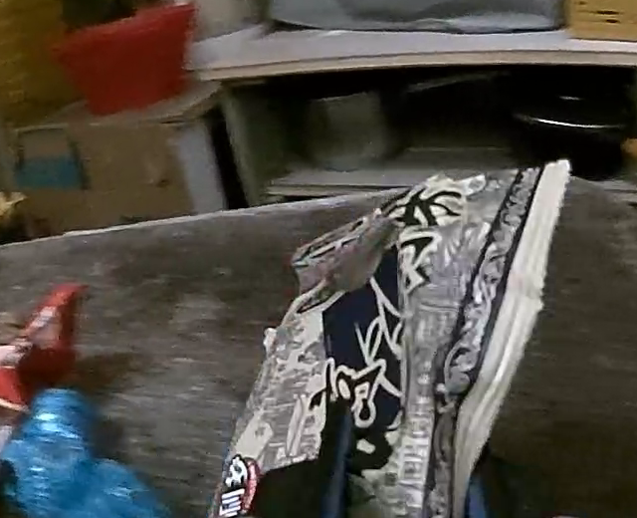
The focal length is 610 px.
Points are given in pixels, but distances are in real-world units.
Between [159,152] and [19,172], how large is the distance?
30.3cm

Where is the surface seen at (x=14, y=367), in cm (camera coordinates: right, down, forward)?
(-15.7, 5.4, 28.3)

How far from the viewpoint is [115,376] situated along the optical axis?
34.7 cm

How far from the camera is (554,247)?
14.21 inches

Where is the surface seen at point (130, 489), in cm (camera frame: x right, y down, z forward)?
(-8.1, 9.6, 23.7)

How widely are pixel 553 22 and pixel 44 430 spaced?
2.365ft

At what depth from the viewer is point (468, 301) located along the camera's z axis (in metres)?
0.106

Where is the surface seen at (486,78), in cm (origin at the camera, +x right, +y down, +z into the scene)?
(24.1, -26.6, 84.6)

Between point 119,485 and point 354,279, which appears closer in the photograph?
point 354,279

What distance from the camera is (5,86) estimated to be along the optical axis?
0.875 metres

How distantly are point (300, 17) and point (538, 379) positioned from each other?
2.701 feet

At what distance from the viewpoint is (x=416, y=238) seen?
12.3 cm

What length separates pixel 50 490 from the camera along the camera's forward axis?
0.789 feet

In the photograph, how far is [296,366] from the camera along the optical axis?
0.131 metres

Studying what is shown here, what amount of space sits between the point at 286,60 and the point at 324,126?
14.6 cm

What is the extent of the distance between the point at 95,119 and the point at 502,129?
0.632m

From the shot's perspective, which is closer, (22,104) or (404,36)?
(404,36)

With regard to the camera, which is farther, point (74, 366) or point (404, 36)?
point (404, 36)

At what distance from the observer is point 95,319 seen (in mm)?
399

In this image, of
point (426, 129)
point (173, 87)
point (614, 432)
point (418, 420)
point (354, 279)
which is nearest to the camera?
point (418, 420)

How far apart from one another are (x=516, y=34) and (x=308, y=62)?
10.66 inches

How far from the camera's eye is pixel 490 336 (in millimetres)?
100

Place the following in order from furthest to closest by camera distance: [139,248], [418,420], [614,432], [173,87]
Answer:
[173,87] > [139,248] > [614,432] > [418,420]
